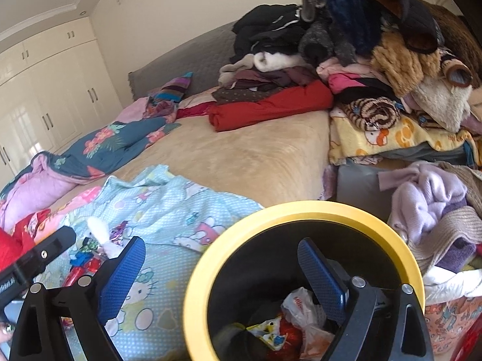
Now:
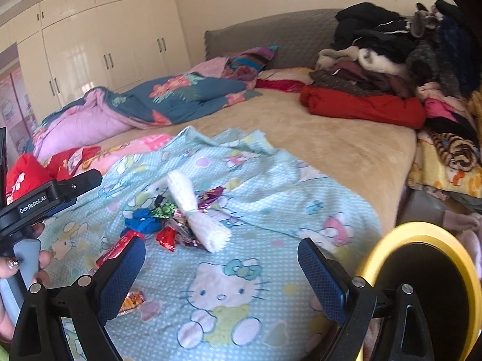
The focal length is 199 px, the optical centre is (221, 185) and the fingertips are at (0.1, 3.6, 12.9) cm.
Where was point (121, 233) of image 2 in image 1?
[69, 271]
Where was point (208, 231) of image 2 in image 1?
[113, 254]
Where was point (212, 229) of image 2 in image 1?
[114, 251]
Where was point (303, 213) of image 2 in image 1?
[184, 225]
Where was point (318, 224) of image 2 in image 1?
[192, 230]
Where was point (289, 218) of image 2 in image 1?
[172, 232]
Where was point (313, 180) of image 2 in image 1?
[194, 196]
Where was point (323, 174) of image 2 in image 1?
[203, 188]
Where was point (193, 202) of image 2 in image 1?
[107, 236]
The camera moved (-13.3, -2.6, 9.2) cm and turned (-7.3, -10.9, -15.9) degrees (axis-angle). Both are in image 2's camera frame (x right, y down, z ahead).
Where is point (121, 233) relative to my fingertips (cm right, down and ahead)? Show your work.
Match in image 1: (69, 271)
Lens distortion: too large to triangulate
Estimated depth: about 29.9 cm
Right of the camera: about -16.9 cm
Down from the camera: about 8.1 cm
From the fingertips = (right, down, depth) - fingertips = (-16.9, 8.1, 29.9) - (0.1, 3.6, 12.9) = (-17.0, 4.5, 17.0) cm
Between the fingers? no
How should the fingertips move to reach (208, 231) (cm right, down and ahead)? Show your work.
Match in image 1: (113, 254)
Lens distortion: too large to triangulate
Estimated depth: about 24.8 cm
Right of the camera = (x - centre x) * depth / focal length = (208 - 221) * 24.8 / 199 = -1.6 cm
Down from the camera = (y - centre y) * depth / focal length = (231 - 185) * 24.8 / 199 = 5.7 cm
From the fingertips = (right, down, depth) - fingertips = (-1.6, 5.7, 24.8) - (0.1, 3.6, 12.9) = (-1.7, 2.1, 11.9) cm
Between the fingers? no
